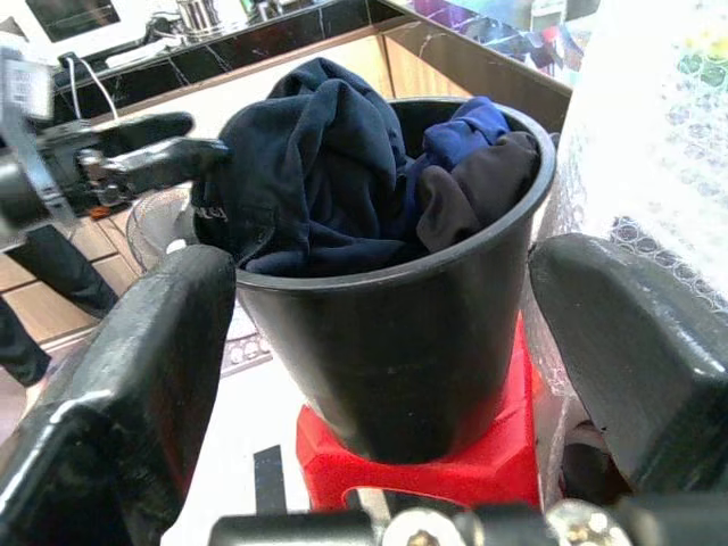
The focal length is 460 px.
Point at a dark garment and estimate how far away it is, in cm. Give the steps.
Pixel: (461, 201)
Edges: (423, 213), (538, 164)
Apparent size = √((538 - 423)² + (213 - 164)²) = 125 px
Actual size ≈ 8.5 cm
Distance = focal length · actual size / apparent size = 460 · 8.5 / 125 = 31.3 cm
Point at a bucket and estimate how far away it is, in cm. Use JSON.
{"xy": [395, 352], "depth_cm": 31.5}
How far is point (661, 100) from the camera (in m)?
0.205
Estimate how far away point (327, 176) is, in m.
0.342
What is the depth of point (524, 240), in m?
0.295
